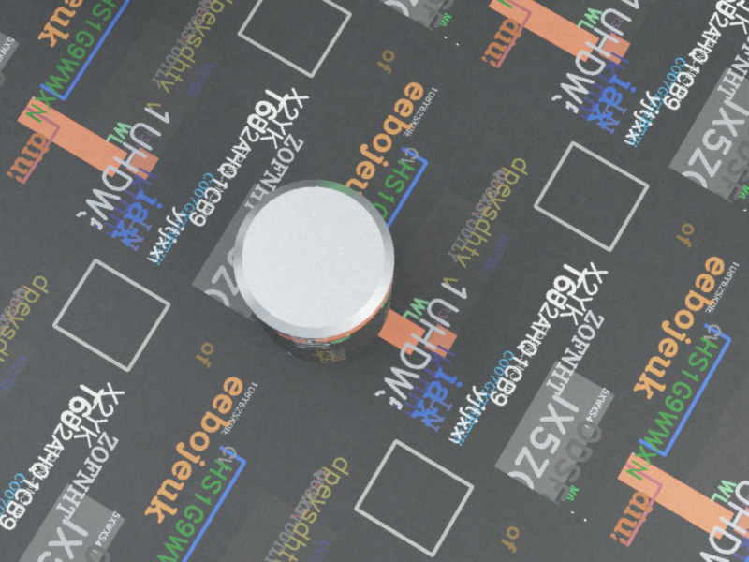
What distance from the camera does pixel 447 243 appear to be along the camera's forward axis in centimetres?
70.2

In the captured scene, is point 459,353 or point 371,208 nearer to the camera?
point 371,208

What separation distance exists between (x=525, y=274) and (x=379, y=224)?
141 mm

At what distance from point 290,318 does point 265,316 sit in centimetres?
1.1

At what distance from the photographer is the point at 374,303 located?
1.894 ft

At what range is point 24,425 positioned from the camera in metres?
0.689

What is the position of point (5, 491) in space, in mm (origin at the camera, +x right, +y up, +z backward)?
(-178, -101, -685)

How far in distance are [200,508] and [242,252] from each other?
0.163m

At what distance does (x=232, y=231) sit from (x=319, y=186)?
5.15 inches

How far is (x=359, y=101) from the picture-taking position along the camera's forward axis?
0.713 m

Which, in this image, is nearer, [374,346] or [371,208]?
[371,208]

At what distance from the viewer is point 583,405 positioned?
0.691m

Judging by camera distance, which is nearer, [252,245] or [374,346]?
[252,245]

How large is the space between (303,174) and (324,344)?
0.134 metres

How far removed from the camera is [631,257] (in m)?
0.702

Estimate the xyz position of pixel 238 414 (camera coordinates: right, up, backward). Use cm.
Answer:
(-6.6, -6.5, -69.0)

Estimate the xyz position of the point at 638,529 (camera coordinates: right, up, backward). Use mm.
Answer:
(127, -119, -682)

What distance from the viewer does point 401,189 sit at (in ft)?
2.317

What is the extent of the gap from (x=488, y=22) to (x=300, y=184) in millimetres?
185

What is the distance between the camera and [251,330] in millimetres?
696

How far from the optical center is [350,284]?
1.890 feet
